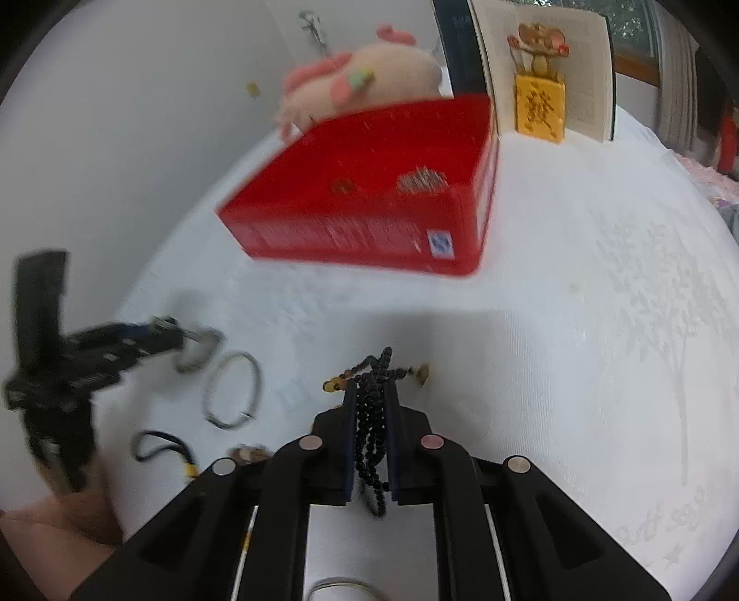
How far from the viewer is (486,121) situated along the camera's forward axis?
255 mm

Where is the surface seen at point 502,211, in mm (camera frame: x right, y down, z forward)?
(114, -89, 212)

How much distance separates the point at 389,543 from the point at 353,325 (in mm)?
139

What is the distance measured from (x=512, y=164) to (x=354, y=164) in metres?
0.21

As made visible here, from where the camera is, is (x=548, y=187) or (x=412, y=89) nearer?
(x=548, y=187)

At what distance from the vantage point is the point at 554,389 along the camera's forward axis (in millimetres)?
125

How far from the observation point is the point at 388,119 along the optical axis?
0.31 meters

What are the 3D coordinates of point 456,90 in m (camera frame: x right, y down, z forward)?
(0.119, -0.306, 0.282)

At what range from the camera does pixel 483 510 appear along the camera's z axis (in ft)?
0.15

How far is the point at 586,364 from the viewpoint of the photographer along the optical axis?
124 millimetres

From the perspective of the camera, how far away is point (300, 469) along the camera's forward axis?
6.3cm

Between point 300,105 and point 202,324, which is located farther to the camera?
point 300,105

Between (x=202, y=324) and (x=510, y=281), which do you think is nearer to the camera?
(x=510, y=281)

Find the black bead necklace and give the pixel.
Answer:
(372, 416)

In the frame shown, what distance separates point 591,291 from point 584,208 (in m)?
0.10

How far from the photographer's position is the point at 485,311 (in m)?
0.17

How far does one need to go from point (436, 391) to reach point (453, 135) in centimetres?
31.3

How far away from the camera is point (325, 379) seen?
0.579ft

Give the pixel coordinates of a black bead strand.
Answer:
(369, 444)
